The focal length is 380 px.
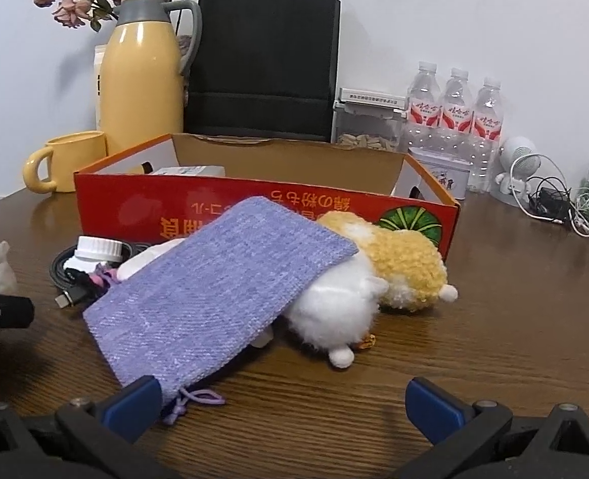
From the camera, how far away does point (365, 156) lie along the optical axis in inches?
18.66

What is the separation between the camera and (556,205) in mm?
573

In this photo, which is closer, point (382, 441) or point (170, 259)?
point (382, 441)

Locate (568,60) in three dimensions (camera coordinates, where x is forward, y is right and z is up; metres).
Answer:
(0.536, 0.537, 0.378)

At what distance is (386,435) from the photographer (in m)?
0.157

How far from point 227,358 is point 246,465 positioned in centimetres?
5.1

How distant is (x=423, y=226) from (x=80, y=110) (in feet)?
2.827

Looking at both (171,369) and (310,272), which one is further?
(310,272)

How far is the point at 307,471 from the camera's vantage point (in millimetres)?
137

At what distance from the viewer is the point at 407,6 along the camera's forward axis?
582 millimetres

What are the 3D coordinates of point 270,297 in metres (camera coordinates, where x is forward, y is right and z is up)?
(0.177, -0.012, -0.028)

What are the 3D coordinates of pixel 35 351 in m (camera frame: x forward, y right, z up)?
(0.181, -0.158, -0.063)

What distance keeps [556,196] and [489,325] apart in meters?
0.502

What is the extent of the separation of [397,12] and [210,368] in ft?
2.260

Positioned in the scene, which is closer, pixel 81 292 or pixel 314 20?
pixel 81 292

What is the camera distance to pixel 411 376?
0.643 feet

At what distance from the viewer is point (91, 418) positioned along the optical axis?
0.072m

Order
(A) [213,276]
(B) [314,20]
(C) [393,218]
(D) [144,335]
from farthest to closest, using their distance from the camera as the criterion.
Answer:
1. (B) [314,20]
2. (C) [393,218]
3. (A) [213,276]
4. (D) [144,335]

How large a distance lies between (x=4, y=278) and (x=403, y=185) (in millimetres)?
421

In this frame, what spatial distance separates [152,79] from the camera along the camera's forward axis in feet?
1.612

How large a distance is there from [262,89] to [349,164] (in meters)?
0.228

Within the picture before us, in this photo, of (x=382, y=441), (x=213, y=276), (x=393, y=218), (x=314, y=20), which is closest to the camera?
(x=382, y=441)

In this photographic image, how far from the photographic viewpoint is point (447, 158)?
56.2 centimetres
